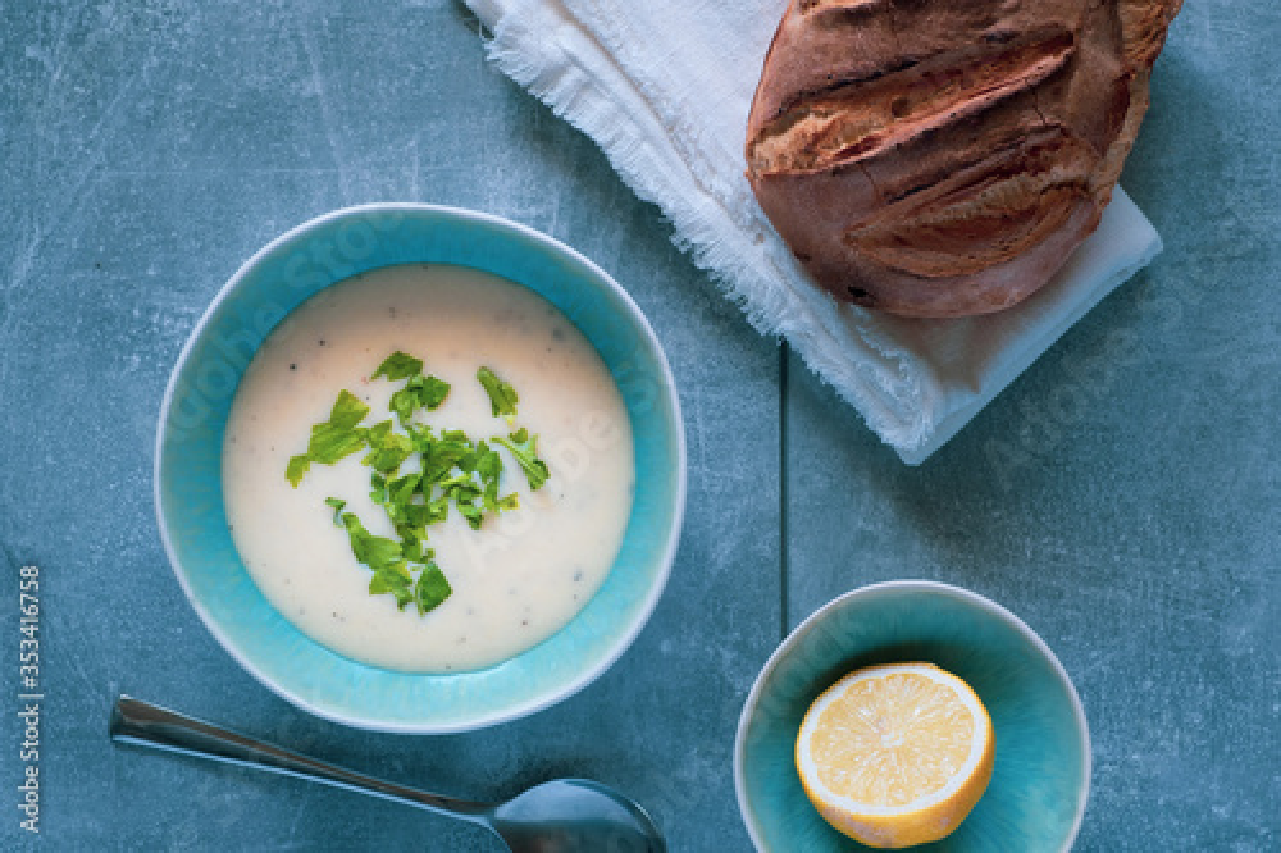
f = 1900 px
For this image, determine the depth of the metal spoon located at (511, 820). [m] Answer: 0.601
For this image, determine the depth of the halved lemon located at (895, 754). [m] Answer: 0.561
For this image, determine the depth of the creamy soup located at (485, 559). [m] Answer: 0.586
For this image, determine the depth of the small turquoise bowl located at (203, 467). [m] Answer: 0.580
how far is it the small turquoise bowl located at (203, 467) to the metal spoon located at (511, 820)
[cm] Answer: 14.7
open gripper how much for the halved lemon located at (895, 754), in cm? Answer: 5.8
